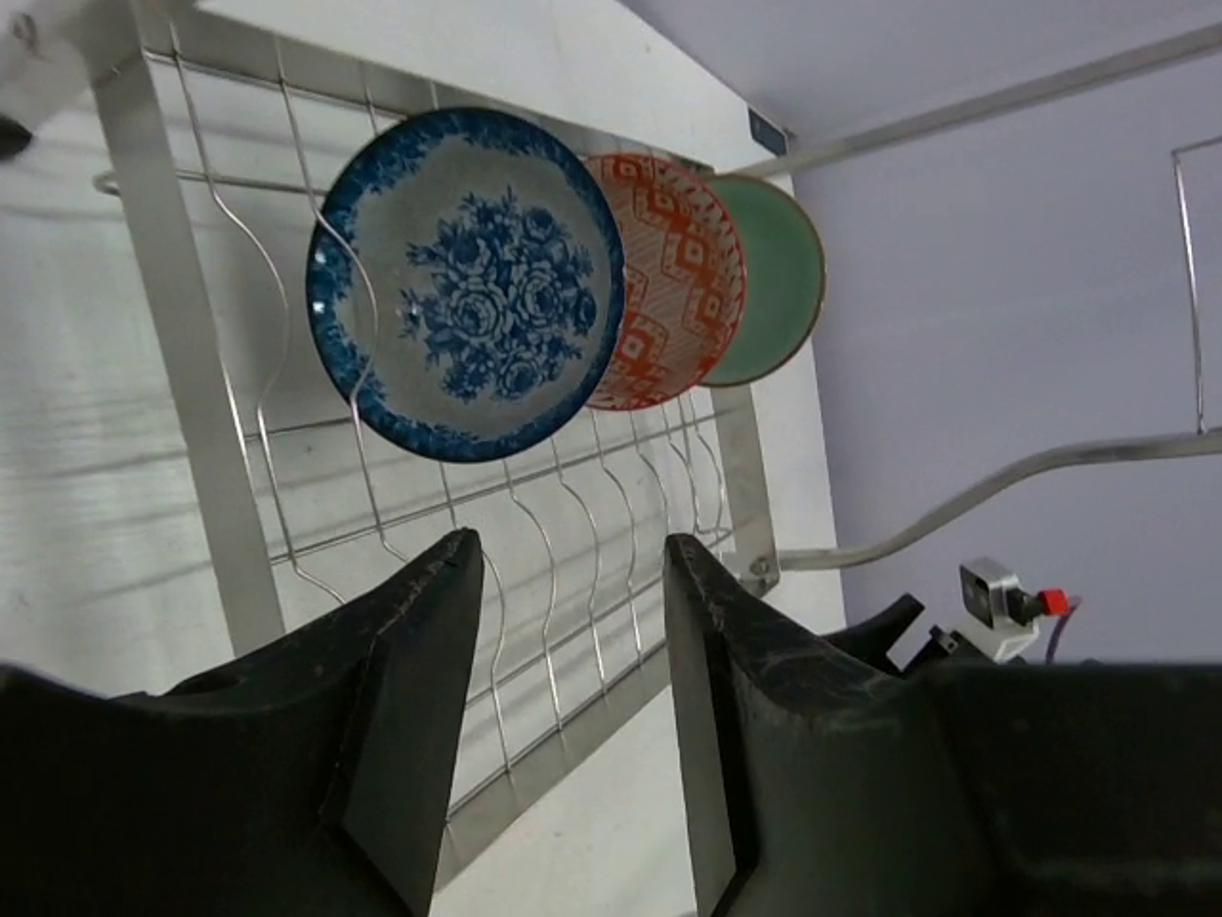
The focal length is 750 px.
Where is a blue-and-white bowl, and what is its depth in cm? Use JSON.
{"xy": [466, 281], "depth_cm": 30.3}
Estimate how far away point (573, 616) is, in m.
0.45
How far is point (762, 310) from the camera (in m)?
0.43
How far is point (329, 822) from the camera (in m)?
0.07
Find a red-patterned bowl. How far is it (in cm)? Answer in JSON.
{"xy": [684, 268], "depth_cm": 38.2}
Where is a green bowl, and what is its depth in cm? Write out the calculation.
Pixel: (783, 276)
Endpoints: (763, 374), (767, 181)
Size in the image = sqrt((767 - 763)^2 + (374 - 181)^2) = 193 px
True size ≈ 10.7 cm
Depth = focal length * true size / size in the image = 750 * 10.7 / 193 = 41.6 cm
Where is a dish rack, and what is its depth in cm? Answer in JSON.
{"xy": [163, 289], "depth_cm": 21.0}
